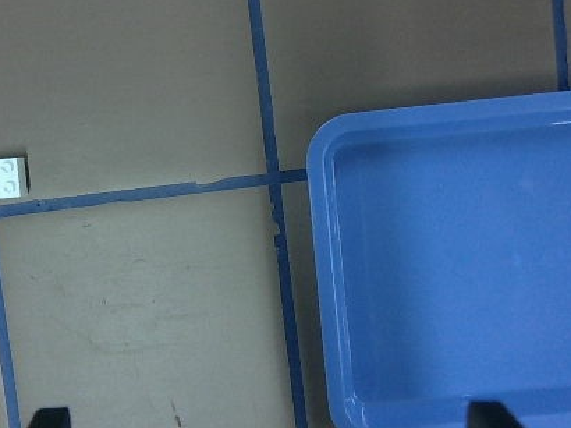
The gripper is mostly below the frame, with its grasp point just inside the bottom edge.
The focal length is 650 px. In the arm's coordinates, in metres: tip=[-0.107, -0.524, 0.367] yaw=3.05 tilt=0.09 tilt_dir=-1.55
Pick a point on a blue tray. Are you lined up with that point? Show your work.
Blue tray: at (483, 229)
Spot straight below the gripper: (237, 246)
Offset right in the picture ~ 0.202 m
Offset up in the picture ~ 0.012 m
Picture right, in the arm's axes = (cos(yaw), sin(yaw)) = (cos(3.05), sin(3.05)) = (-0.996, 0.091)
Picture up, in the arm's axes = (-sin(yaw), cos(yaw)) = (-0.091, -0.996)
Move = offset right * picture right + offset up * picture up = 0.202 * (-0.996, 0.091) + 0.012 * (-0.091, -0.996) = (-0.202, 0.006) m
Target = tip + move = (-0.107, -0.524) + (-0.202, 0.006) = (-0.309, -0.518) m
Length of the move = sqrt((-0.202)**2 + 0.006**2) = 0.202 m
Lined up (within 0.02 m)? 0.202 >= 0.02, so no
